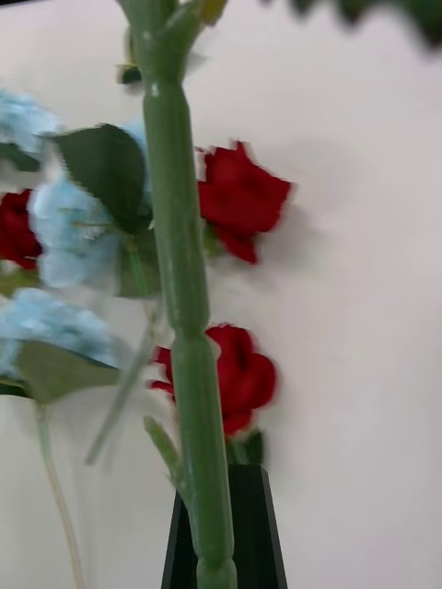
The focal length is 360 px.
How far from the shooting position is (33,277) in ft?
1.390

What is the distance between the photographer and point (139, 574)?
0.988 feet

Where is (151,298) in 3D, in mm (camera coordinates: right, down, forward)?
(-61, 3, 344)

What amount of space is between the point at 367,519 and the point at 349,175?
9.51 inches

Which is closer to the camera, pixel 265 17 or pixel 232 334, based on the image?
pixel 232 334

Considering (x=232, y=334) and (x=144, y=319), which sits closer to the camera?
(x=232, y=334)

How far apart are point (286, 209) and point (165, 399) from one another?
0.634 feet

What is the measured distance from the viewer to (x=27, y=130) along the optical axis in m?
0.448

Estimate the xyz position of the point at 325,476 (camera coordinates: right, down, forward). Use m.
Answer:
(0.075, 0.125, 0.248)

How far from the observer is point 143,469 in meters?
0.317

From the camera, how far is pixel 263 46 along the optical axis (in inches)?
13.14

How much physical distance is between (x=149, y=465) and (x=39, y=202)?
0.256 m

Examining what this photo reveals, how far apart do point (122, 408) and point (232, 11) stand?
405mm

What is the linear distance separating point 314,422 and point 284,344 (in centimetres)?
6.0

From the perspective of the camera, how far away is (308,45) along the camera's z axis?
0.312 m

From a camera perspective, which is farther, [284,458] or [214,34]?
[214,34]

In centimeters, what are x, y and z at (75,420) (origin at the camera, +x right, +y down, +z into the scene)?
(-14.2, 12.6, 36.3)

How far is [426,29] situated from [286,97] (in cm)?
10.9

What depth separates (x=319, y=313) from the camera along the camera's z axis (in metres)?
0.269

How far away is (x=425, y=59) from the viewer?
26.4 centimetres

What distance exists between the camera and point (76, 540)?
33.7cm
